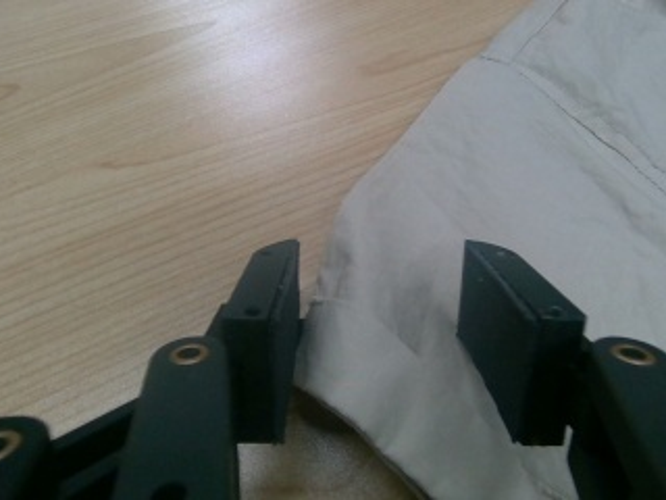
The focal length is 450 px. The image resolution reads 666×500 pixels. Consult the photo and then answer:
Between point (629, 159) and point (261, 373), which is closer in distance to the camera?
point (261, 373)

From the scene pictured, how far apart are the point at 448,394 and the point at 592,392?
0.098 ft

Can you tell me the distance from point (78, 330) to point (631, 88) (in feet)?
0.60

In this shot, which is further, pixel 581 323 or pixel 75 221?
pixel 75 221

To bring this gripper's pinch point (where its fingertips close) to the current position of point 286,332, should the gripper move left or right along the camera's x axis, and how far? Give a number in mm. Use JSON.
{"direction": "left", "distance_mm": 20}

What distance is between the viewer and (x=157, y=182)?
0.13 m

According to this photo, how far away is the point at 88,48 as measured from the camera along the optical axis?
6.47 inches

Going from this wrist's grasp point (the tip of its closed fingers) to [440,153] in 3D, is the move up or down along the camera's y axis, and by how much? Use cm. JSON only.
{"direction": "up", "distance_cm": 3.7}

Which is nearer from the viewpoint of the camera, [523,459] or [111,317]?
[523,459]

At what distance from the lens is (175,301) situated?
0.11 metres

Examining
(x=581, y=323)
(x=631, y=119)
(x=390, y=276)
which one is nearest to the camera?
(x=581, y=323)

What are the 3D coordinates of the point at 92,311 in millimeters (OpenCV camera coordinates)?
(-60, 15, 112)

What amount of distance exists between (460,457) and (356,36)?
0.14 meters

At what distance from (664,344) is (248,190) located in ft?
0.37

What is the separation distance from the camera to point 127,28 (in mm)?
170

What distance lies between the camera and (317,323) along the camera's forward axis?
0.10 meters

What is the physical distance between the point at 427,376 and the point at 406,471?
0.059 feet

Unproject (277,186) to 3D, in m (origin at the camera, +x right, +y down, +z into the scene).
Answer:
(-0.016, -0.018, 0.131)

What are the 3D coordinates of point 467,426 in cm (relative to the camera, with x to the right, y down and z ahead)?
(2.5, 3.3, 8.4)

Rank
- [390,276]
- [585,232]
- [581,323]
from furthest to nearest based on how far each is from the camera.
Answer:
[585,232], [390,276], [581,323]

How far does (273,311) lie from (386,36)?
0.13 m

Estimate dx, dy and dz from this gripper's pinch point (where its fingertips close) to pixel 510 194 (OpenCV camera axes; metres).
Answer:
(0.040, -0.023, 0.016)

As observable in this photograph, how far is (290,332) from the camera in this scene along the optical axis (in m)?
0.08

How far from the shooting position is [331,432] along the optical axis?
0.09m

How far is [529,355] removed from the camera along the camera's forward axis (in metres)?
0.07

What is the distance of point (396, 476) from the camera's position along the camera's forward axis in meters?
0.08

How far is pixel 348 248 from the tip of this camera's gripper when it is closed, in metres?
0.01
